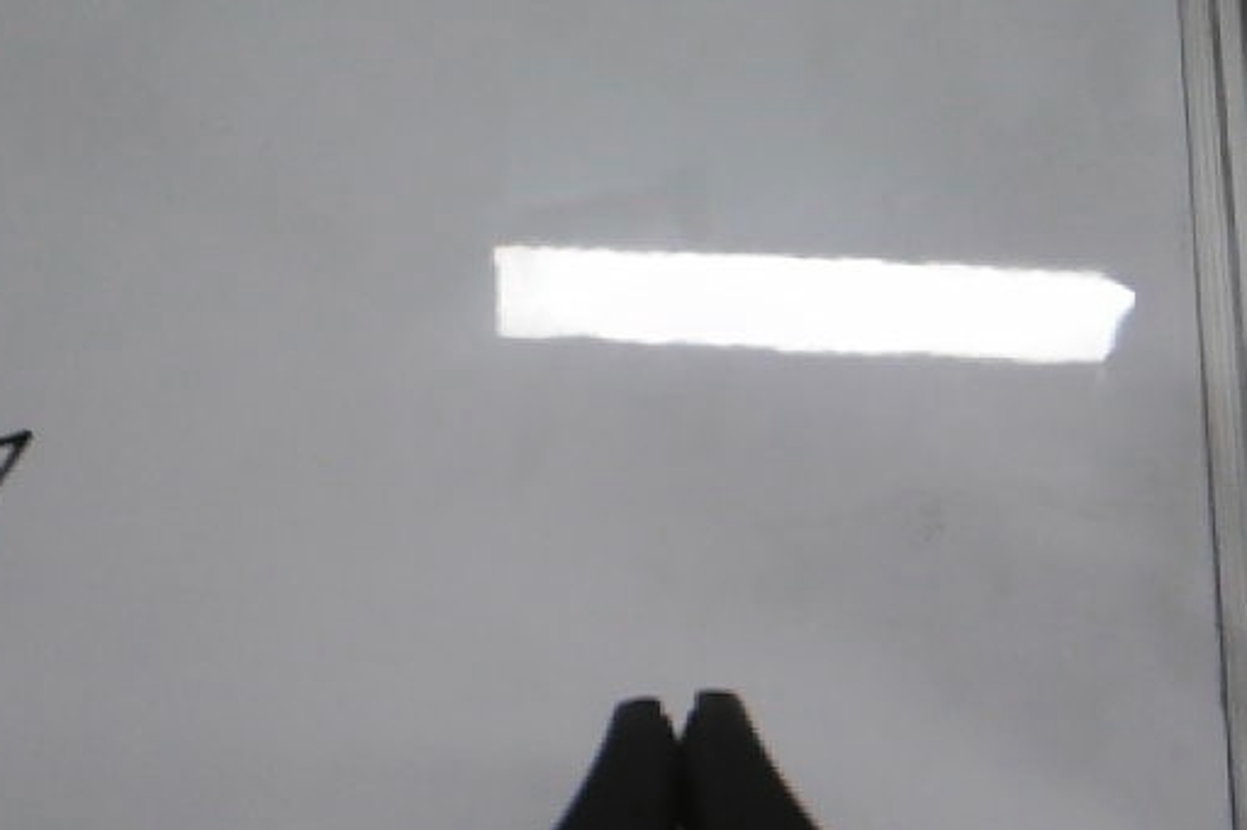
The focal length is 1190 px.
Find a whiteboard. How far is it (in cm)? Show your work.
Pixel: (264, 670)
Endpoints: (10, 479), (1206, 479)
Apparent size = 1206 - 10 = 1196 px
Physical size ≈ 33.8 cm
Distance = focal length · physical size / apparent size = 1190 · 33.8 / 1196 = 33.6 cm
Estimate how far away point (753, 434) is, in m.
0.344
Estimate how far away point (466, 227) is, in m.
0.368
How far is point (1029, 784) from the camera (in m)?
0.309
